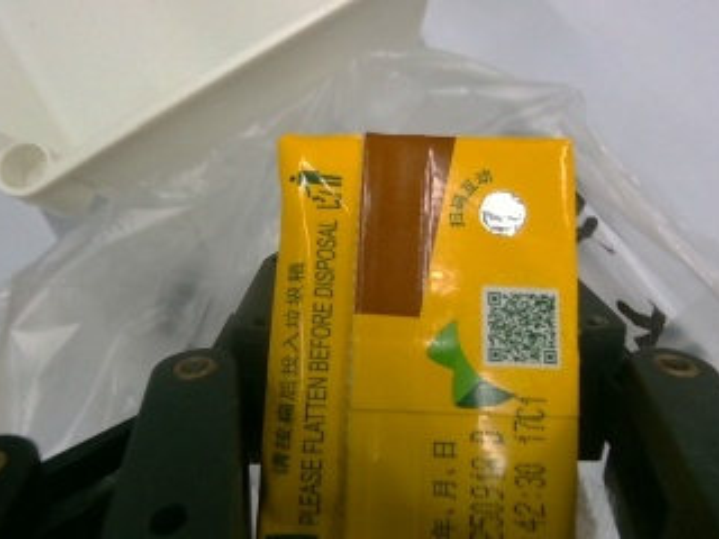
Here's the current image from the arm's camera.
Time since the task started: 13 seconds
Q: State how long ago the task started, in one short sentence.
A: The task started 13 seconds ago.
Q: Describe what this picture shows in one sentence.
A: A dark gripper is around a yellow carton with printed text and a QR code, with a clear plastic bag and a white plastic tray behind it.
Q: From this vantage point, how far off is point <466, 495>?
A: 6.7 centimetres
Q: Which would the camera see as farther away: point <133, 250> or the yellow carton @ <425, 337>?
A: point <133, 250>
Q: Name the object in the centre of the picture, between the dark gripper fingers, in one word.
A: Carton
Q: The yellow carton @ <425, 337> to point <201, 192>, how far?
A: 17.3 centimetres
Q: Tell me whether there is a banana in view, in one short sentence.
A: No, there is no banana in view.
